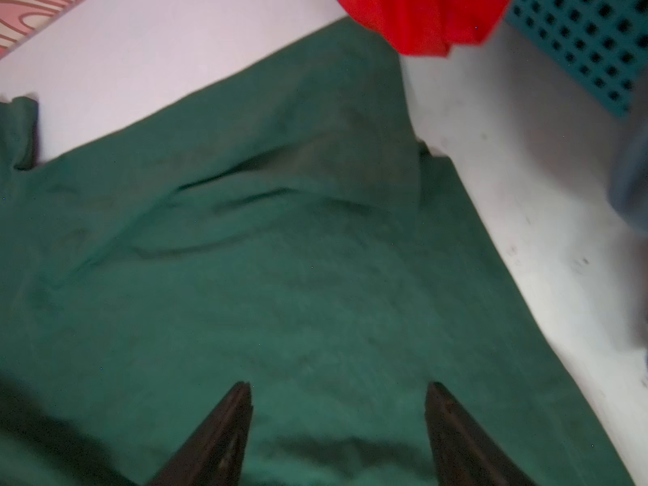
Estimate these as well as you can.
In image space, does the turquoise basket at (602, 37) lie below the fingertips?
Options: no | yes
no
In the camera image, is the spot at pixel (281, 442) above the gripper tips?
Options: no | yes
no
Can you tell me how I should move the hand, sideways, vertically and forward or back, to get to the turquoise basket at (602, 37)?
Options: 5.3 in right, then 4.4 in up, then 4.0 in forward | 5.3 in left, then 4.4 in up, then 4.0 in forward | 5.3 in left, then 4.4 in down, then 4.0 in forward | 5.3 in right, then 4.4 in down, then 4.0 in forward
5.3 in right, then 4.4 in up, then 4.0 in forward
